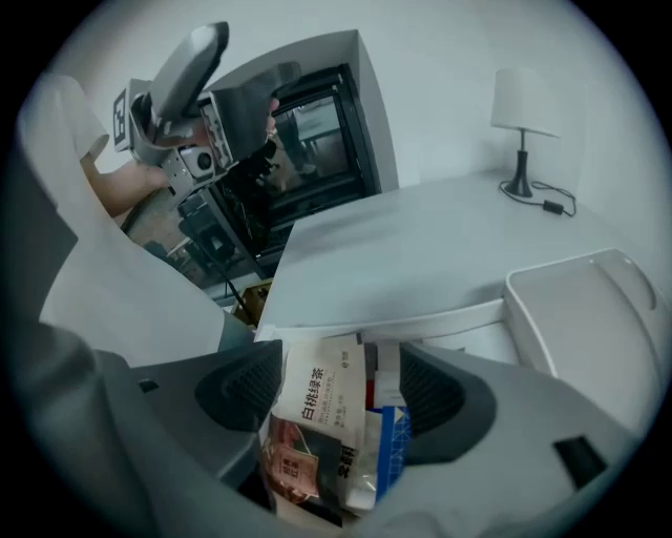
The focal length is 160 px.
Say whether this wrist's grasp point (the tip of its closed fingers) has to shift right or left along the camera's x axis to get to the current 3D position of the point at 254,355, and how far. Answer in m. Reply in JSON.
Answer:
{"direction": "left", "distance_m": 0.033}

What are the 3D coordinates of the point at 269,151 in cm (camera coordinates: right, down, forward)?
(-64.0, -108.1, 124.9)

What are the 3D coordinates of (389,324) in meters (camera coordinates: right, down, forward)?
(0.043, 0.048, 0.122)

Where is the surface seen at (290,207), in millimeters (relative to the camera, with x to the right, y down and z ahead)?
(-427, -535, 1381)

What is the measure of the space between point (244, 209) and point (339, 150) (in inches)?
38.24

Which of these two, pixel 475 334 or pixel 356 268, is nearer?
pixel 475 334

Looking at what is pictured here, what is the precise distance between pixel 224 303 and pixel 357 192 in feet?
6.49

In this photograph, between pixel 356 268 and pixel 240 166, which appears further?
pixel 240 166

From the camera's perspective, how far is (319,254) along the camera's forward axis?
13.79 inches

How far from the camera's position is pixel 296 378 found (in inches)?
5.61

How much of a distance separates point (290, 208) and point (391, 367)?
1.48 metres

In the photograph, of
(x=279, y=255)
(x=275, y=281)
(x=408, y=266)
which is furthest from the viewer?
(x=279, y=255)

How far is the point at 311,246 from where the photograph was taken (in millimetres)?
394

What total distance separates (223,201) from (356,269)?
104.5 centimetres

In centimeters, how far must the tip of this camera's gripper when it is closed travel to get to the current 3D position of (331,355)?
5.1

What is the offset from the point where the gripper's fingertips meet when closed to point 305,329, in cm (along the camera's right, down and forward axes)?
(-2.4, 1.0, 4.1)

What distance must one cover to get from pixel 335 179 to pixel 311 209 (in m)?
0.38

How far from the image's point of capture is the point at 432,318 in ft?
0.36

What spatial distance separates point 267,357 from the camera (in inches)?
2.88

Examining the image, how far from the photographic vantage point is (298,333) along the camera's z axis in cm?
15.5

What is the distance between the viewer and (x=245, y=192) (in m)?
1.08

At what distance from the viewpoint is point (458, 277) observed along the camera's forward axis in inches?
7.66

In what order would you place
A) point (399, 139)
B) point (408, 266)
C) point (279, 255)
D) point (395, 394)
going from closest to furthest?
point (395, 394), point (408, 266), point (399, 139), point (279, 255)

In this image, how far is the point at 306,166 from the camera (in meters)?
1.33

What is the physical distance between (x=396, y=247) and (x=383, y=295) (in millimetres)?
114

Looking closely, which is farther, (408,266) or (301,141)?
(301,141)

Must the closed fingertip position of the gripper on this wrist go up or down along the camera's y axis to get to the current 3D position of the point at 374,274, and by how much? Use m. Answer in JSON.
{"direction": "up", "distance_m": 0.038}
